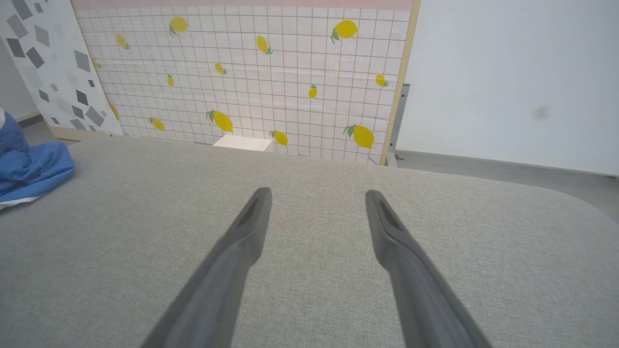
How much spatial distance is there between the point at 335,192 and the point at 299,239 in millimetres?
106

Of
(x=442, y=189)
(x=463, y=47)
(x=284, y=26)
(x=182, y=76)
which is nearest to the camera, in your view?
(x=442, y=189)

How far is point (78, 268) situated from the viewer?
23.9cm

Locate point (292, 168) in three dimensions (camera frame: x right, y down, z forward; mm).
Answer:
(-32, -6, 413)

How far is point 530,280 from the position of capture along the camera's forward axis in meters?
0.239

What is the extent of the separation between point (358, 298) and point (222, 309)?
0.190 metres

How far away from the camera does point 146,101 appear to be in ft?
3.351

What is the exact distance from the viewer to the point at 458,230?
0.297 meters

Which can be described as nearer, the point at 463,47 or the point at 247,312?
the point at 247,312

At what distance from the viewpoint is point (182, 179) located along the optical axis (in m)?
0.373

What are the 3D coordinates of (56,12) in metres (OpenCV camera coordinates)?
(-1.004, -0.632, 0.871)

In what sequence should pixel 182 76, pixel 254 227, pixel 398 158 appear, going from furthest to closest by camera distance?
pixel 398 158 > pixel 182 76 > pixel 254 227

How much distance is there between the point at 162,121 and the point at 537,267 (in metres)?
1.265

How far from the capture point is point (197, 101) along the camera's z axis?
3.188 feet

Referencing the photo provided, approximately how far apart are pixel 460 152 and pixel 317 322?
1.076 m

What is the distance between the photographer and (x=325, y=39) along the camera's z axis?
76.0 centimetres

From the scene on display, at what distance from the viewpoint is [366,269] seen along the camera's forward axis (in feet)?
0.803

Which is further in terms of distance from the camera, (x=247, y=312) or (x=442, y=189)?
(x=442, y=189)

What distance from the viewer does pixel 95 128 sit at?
1172 millimetres

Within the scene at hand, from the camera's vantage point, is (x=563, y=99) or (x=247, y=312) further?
(x=563, y=99)

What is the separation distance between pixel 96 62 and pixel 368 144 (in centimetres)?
117.8

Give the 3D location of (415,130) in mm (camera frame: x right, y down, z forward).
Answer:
(448, -182, 1027)

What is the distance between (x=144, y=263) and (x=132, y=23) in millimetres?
1004
